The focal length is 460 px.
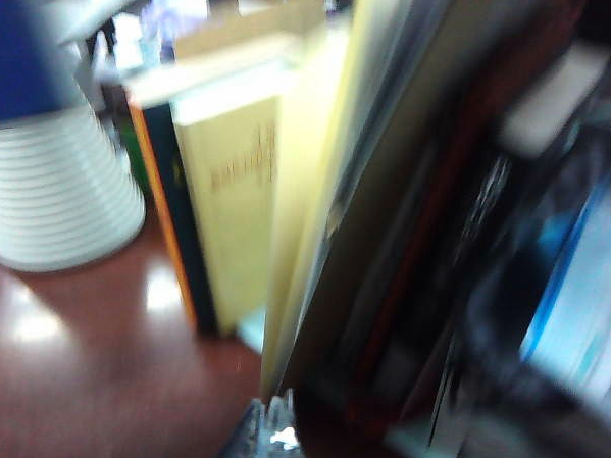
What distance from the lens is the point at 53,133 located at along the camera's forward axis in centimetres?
44.9

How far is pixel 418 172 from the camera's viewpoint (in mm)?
242

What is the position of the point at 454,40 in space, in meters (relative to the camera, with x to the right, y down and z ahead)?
(0.052, -0.065, 0.162)

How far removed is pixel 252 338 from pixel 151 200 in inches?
10.76

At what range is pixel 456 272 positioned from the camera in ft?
0.820

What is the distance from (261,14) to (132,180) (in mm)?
299

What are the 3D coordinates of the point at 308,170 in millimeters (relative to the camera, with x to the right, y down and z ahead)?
(1, -27, 218)

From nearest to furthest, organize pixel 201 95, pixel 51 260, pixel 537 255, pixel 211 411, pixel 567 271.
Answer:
pixel 567 271
pixel 537 255
pixel 201 95
pixel 211 411
pixel 51 260

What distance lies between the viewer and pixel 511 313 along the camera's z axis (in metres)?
0.239

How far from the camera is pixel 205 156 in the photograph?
32.1cm

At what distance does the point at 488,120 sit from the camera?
0.682ft

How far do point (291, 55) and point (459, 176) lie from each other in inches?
7.73

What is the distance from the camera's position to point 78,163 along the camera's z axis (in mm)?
475

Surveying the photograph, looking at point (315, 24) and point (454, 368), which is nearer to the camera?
point (454, 368)

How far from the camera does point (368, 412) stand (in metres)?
0.351

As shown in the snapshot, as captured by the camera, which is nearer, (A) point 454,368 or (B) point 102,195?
(A) point 454,368

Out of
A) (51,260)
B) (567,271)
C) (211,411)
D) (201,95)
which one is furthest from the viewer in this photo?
(51,260)

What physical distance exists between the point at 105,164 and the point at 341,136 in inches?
15.87

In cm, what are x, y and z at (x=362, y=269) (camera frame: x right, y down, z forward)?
(3.6, 2.6, 29.5)

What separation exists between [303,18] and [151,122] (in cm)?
16.4

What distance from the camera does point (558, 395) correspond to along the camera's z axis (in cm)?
22.1

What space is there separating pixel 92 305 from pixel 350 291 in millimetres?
291

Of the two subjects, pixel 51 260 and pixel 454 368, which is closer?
pixel 454 368
